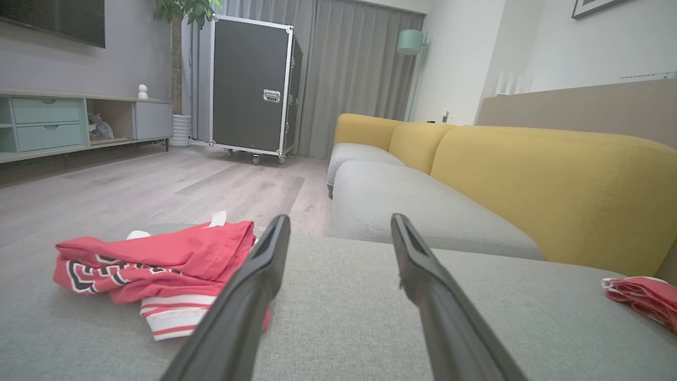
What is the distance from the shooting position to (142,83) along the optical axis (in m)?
2.546

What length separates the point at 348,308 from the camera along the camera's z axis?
0.952 feet

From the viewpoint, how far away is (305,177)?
2481 mm

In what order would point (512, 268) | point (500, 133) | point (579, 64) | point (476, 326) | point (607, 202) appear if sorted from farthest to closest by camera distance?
point (579, 64)
point (500, 133)
point (607, 202)
point (512, 268)
point (476, 326)

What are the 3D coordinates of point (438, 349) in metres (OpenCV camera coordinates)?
(0.025, 0.038, 0.065)

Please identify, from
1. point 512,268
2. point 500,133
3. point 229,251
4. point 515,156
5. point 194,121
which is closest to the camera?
point 229,251

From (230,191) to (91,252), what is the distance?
5.231 ft

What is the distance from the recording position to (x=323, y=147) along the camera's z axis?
370.8 cm

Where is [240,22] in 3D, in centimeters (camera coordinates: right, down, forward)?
(-86.9, -158.6, 223.5)

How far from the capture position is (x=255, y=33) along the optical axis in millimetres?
2274

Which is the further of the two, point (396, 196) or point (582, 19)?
point (582, 19)

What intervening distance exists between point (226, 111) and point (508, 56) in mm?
2358

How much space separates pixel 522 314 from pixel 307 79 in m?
3.665

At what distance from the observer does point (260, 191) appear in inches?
73.41

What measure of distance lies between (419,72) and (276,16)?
6.392 ft

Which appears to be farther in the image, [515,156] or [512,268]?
[515,156]

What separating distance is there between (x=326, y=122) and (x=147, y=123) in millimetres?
2096

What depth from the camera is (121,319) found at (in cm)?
23.8

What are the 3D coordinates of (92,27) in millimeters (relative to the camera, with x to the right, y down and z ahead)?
(-1864, -1322, 1828)

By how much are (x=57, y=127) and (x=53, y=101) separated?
153 millimetres

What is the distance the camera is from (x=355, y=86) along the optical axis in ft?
11.490

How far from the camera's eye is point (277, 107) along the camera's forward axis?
2.482 metres

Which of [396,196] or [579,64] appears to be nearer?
[396,196]
